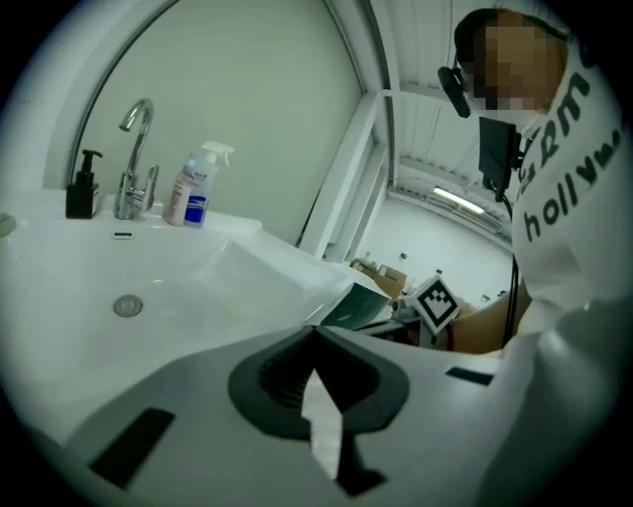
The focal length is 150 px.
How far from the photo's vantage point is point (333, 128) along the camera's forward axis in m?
1.08

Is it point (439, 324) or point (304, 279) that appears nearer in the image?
point (439, 324)

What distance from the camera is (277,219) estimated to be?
1090 millimetres

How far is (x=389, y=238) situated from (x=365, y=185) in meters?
2.10

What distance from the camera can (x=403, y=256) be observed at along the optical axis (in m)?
3.63

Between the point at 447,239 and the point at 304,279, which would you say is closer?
the point at 304,279

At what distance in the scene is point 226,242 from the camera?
1.415 feet

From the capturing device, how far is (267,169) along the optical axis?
2.611ft

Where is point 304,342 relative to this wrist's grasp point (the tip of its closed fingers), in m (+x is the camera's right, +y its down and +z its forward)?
(-0.015, 0.005, -0.019)

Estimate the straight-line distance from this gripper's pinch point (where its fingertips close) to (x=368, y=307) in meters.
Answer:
1.02

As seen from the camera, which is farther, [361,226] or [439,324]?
[361,226]

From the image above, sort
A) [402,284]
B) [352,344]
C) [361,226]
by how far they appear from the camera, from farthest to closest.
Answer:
[361,226], [402,284], [352,344]

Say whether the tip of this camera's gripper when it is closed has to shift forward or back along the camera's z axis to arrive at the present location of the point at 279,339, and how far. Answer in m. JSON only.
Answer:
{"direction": "back", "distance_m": 0.025}

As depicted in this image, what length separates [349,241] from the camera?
2.28 metres

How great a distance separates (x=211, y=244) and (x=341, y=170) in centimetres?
130.9

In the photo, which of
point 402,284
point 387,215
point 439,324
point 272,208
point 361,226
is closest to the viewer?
point 439,324

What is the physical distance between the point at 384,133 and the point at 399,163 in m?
1.00

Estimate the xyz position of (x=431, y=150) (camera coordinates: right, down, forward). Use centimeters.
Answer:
(202.5, -181.7, 186.7)

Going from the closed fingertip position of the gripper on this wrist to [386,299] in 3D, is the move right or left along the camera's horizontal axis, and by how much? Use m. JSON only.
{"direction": "right", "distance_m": 0.480}

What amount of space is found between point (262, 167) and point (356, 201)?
1.75 m

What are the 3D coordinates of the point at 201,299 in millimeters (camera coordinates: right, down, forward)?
(-281, 111, 309)

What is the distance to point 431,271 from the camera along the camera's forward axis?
3.34m

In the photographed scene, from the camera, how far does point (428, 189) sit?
2.98m

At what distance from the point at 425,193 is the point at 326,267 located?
4149mm

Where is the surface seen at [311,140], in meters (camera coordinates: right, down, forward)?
(-0.028, -0.855, 0.951)

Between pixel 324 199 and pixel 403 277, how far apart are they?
7.194 ft

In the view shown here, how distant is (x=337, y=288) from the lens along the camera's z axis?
1.076 feet
